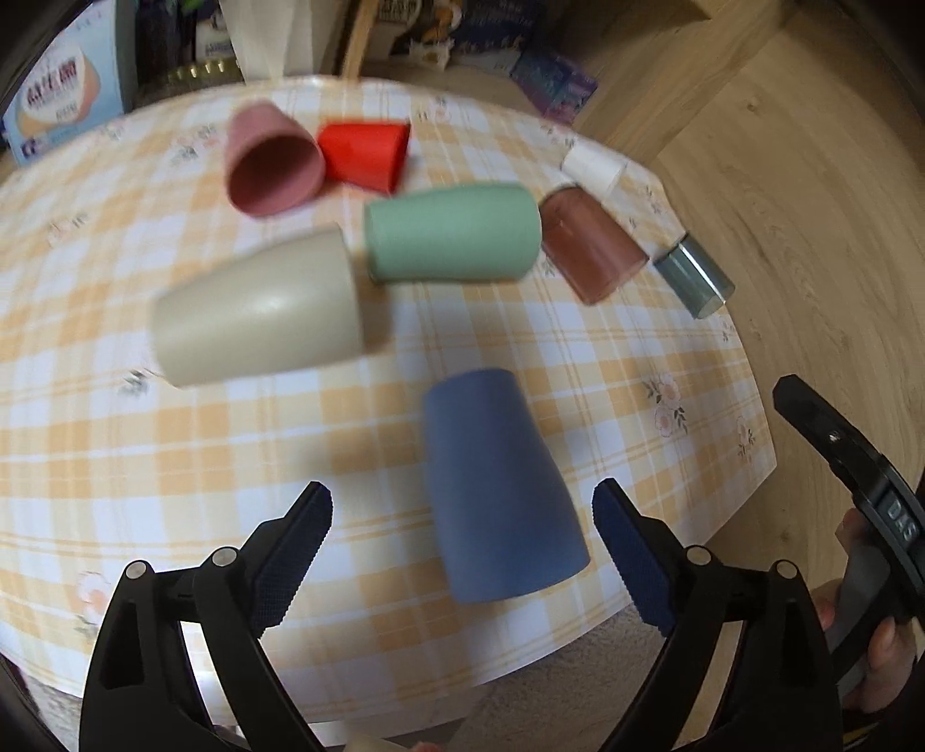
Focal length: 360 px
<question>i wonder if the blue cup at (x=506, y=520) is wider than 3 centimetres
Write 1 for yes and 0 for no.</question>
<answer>1</answer>
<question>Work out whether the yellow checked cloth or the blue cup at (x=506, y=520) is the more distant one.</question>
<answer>the yellow checked cloth</answer>
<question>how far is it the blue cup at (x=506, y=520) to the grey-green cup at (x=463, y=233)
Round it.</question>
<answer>16 centimetres</answer>
